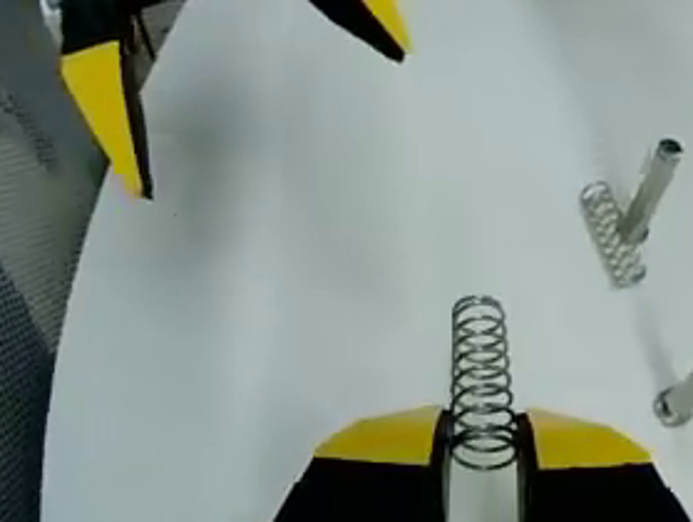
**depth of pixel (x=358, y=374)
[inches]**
8.3 in.

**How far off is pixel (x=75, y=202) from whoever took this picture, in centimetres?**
28.8 cm.

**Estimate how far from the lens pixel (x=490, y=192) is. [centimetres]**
25.0 cm.

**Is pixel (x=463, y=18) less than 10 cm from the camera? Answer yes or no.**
No.

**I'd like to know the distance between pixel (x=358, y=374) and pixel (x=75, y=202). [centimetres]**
20.1 cm.

